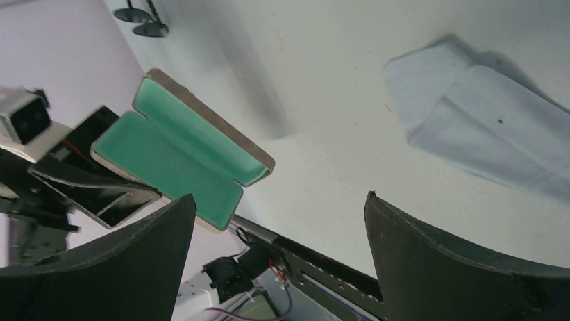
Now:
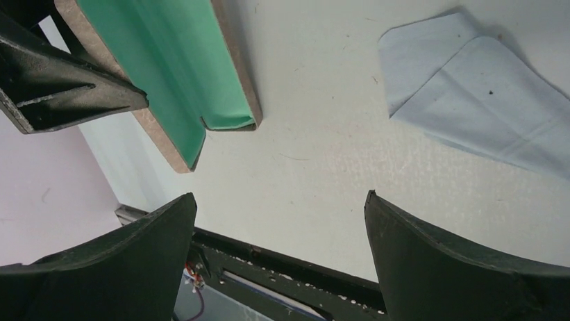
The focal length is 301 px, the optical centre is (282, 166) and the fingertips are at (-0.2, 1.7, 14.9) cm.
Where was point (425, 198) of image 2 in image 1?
[461, 224]
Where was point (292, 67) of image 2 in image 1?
[317, 98]
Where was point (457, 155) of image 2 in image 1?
[481, 183]
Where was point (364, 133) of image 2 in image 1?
[389, 157]
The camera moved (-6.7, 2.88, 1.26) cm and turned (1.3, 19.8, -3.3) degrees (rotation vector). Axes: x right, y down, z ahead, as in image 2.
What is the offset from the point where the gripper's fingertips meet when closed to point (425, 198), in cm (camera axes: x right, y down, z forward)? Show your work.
Match in image 1: (461, 224)
Lens distortion: small
Without the rotation = (461, 224) rotated by (-1.3, -19.8, 3.3) degrees = (337, 230)
Parallax in x = 337 − 425 = -88 px
Pixels from centre = 337 − 282 = 55 px
Depth = (focal length × move right − pixels from centre × move ahead) ÷ parallax = (301 × (-6.7) − 55 × 1.26) ÷ (-88) = (-2016.7 − 69.3) ÷ (-88) = -2086 ÷ (-88) = 23.7 cm
Right of the camera = (x − centre x) × depth ÷ focal length = (425 − 282) × 23.7 ÷ 301 = 11.3 cm
Down from the camera = (y − centre y) × depth ÷ focal length = (198 − 166) × 23.7 ÷ 301 = 2.5 cm
Offset = (right, down, depth) − fingertips = (11.3, 2.5, 23.7) − (-0.2, 1.7, 14.9) = (11.5, 0.8, 8.8) cm
Between the fingers? no
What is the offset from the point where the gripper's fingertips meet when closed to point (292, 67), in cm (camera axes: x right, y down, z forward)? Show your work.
Match in image 1: (317, 98)
Lens distortion: small
Without the rotation = (317, 98) rotated by (-1.3, -19.8, 3.3) degrees = (216, 103)
Parallax in x = 216 − 292 = -76 px
Pixels from centre = 216 − 282 = -66 px
Depth = (focal length × move right − pixels from centre × move ahead) ÷ parallax = (301 × (-6.7) − (-66) × 1.26) ÷ (-76) = (-2016.7 − (-83.16)) ÷ (-76) = -1933.54 ÷ (-76) = 25.4 cm
Right of the camera = (x − centre x) × depth ÷ focal length = (292 − 282) × 25.4 ÷ 301 = 0.8 cm
Down from the camera = (y − centre y) × depth ÷ focal length = (67 − 166) × 25.4 ÷ 301 = -8.4 cm
Offset = (right, down, depth) − fingertips = (0.8, -8.4, 25.4) − (-0.2, 1.7, 14.9) = (1.0, -10.1, 10.5) cm
Between the fingers? no
